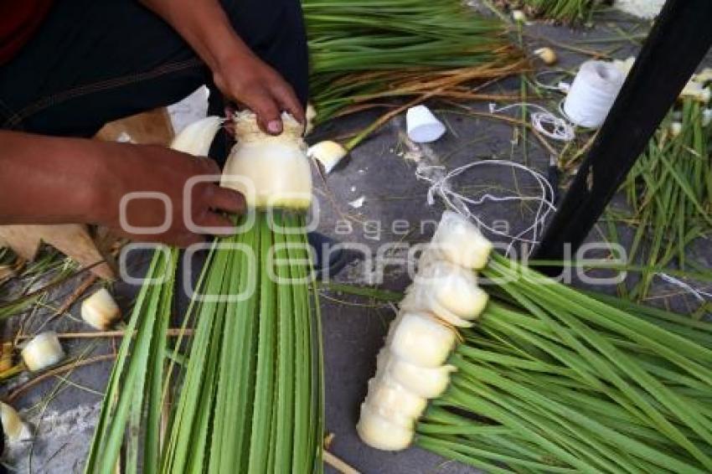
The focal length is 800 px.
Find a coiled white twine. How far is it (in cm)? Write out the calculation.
Pixel: (467, 202)
Opposite edges: (415, 175), (548, 215)
Size in the image = sqrt((548 - 415)**2 + (215 - 175)**2) = 139 px
Physical size ~ 19.0 cm
Depth = focal length * physical size / size in the image = 800 * 19.0 / 139 = 109.4 cm
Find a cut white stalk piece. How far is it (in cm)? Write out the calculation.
Pixel: (269, 165)
Opposite edges: (236, 114), (297, 208)
Size in the image = sqrt((297 - 236)**2 + (208 - 114)**2) = 112 px
Physical size ~ 10.9 cm
Depth = focal length * physical size / size in the image = 800 * 10.9 / 112 = 77.9 cm
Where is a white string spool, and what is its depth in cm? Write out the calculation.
Pixel: (593, 93)
Opposite edges: (576, 124), (610, 63)
Size in the image = sqrt((610 - 576)**2 + (124 - 63)**2) = 70 px
Physical size ~ 10.0 cm
Depth = focal length * physical size / size in the image = 800 * 10.0 / 70 = 114.3 cm
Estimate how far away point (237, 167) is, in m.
0.773
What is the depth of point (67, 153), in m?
0.657
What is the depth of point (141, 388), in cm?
69.4
